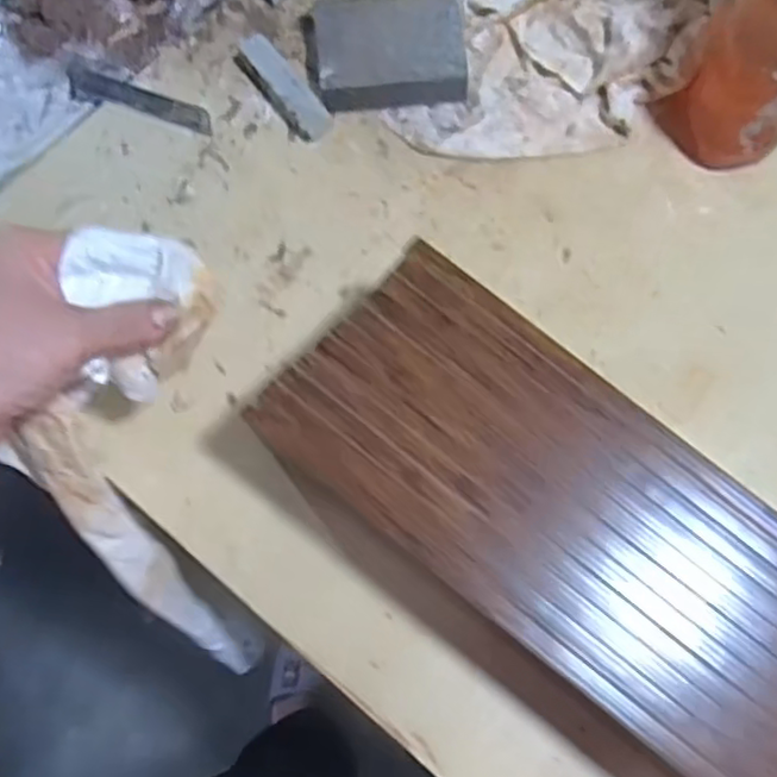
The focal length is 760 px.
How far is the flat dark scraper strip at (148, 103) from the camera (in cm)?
50.9
